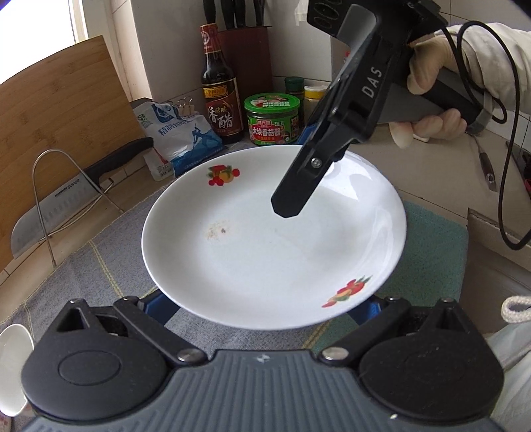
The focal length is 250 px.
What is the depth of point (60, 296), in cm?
23.3
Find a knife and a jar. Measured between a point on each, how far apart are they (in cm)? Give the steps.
Knife: at (69, 198), depth ≈ 28.3 cm
Jar: at (271, 113), depth ≈ 39.3 cm
Offset in the image plane ≈ 33.9 cm
Depth offset = 39.3 - 28.3 = 11.0 cm
Distance = √(offset in the image plane² + depth offset²) = √(33.9² + 11.0²) = 35.6 cm
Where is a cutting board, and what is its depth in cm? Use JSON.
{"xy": [69, 102], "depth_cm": 26.1}
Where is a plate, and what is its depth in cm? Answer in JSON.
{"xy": [240, 266], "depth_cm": 15.6}
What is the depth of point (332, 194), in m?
0.195
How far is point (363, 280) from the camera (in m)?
0.119
